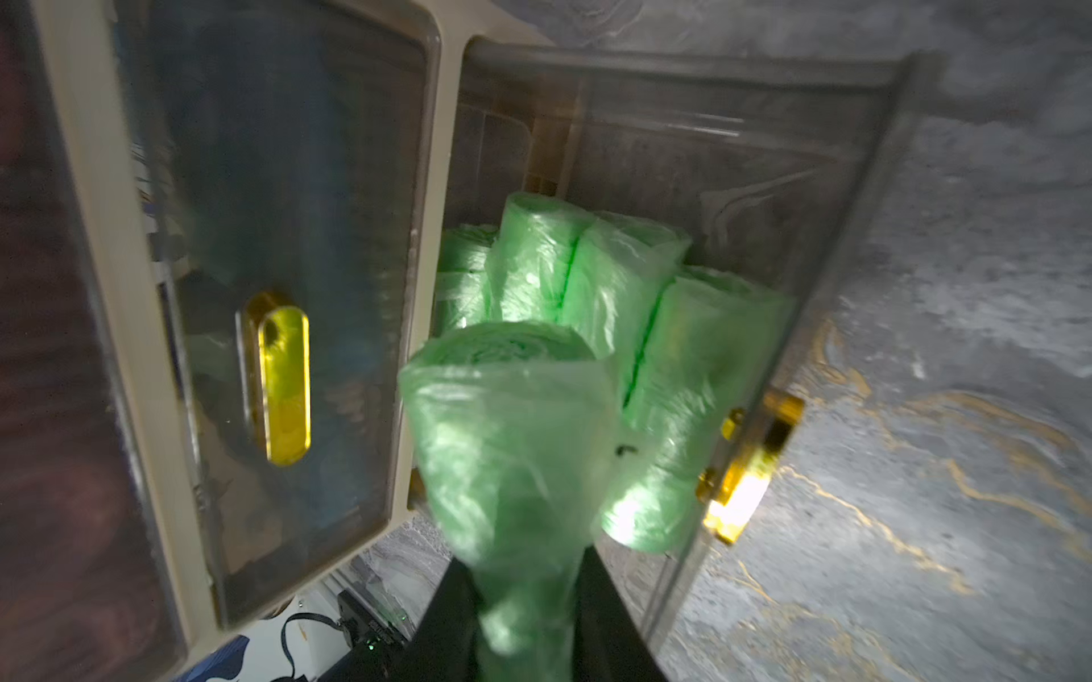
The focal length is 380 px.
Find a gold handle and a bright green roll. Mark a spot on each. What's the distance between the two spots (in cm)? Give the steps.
Gold handle: pixel (274, 328), depth ~ 10.1 cm
Bright green roll: pixel (544, 223), depth ~ 14.3 cm
Offset in the image plane ~ 8.2 cm
Depth offset = 14.3 - 10.1 = 4.2 cm
Straight-line distance = sqrt(offset in the image plane**2 + depth offset**2) = sqrt(8.2**2 + 4.2**2) = 9.2 cm
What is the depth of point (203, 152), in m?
0.082
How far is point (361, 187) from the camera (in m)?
0.110
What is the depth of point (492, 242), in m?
0.174
